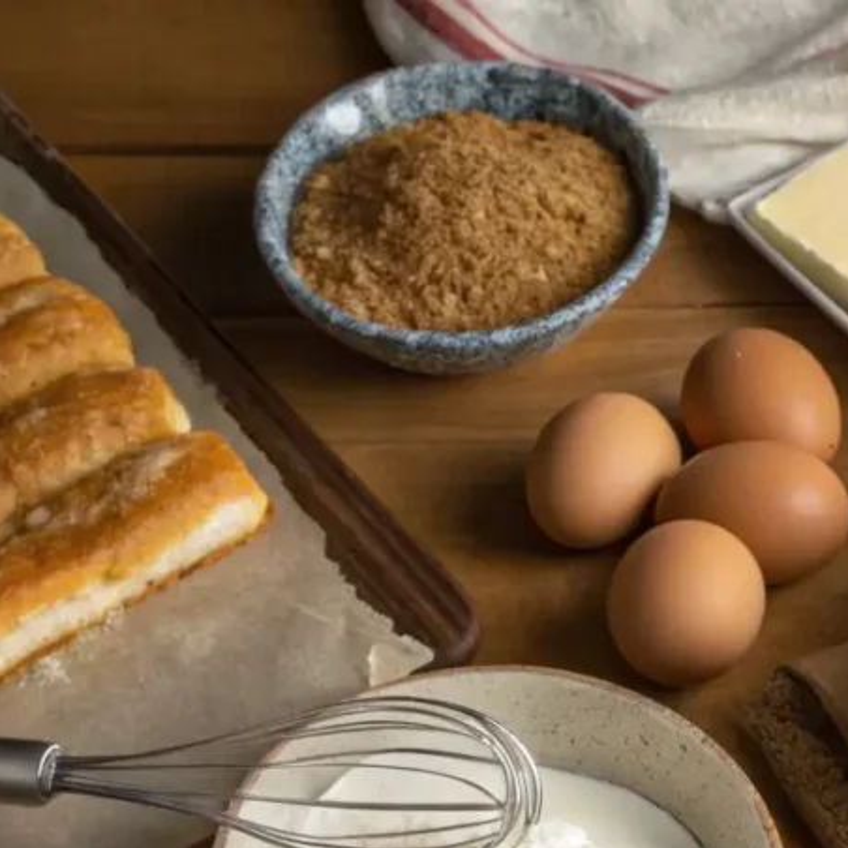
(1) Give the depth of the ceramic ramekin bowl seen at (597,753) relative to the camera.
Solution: around 0.812 m
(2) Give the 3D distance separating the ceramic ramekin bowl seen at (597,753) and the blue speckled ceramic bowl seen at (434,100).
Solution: around 0.270 m
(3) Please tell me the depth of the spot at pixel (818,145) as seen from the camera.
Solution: around 0.988 m
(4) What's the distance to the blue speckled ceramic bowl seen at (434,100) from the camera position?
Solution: around 0.973 m
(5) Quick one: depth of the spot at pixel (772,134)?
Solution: around 0.982 m
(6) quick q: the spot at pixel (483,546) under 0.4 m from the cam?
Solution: no
